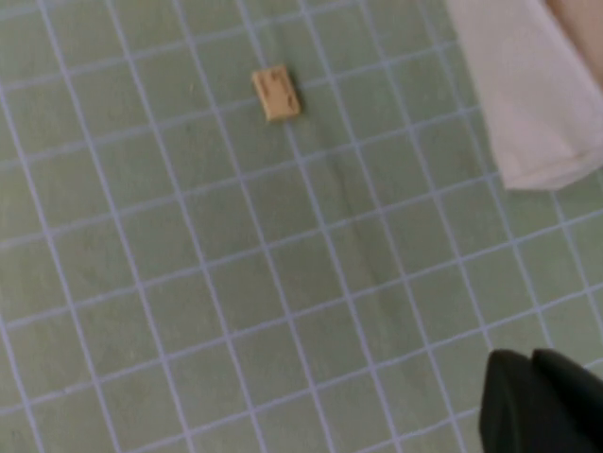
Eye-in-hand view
distance from camera to the point at (374, 113) (mm): 394
Distance (the point at (233, 286), the point at (374, 113)) (mm): 151
the point at (345, 385) depth (from camera) (mm): 370
the point at (486, 206) to the point at (243, 298) straight line (mm): 180
the point at (243, 298) depth estimate (mm): 367
